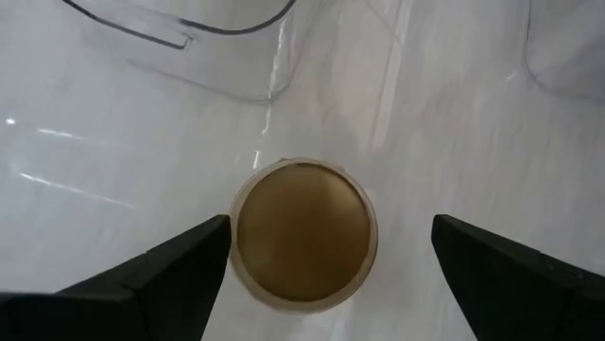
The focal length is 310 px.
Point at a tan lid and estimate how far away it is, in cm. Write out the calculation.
Pixel: (303, 221)
Opposite edges: (304, 159), (304, 310)
Size in pixels = 310 - 159 = 151 px
True size ≈ 5.7 cm
Depth = focal length * true size / size in pixels = 310 * 5.7 / 151 = 11.7 cm
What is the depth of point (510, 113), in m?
0.246
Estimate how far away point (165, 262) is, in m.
0.070
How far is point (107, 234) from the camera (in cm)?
22.1
